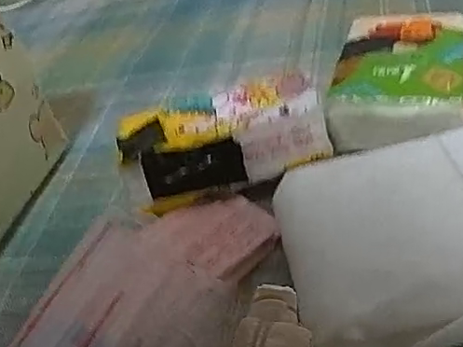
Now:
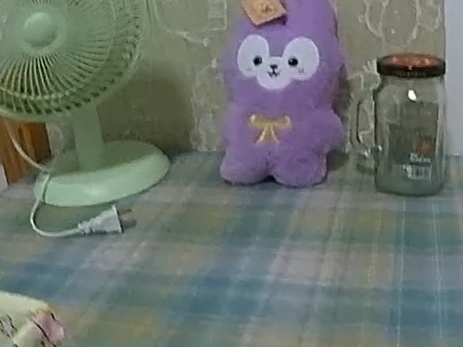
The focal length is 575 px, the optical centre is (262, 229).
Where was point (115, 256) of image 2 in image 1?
[85, 0]
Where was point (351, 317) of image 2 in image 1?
out of view
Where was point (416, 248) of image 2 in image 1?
out of view
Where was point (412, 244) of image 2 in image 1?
out of view
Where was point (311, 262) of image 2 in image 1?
out of view
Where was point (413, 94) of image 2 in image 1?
out of view
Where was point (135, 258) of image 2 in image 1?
out of view
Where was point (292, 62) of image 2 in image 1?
out of view
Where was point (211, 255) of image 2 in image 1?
out of view
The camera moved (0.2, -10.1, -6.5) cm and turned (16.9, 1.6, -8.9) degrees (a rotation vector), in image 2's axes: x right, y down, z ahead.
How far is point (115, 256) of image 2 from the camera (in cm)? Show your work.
In image 1: (85, 0)
Lens distortion: too large to triangulate
Depth ≈ 52.3 cm
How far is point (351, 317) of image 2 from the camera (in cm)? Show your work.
In image 1: out of view, so can't triangulate
Depth ≈ 41.8 cm
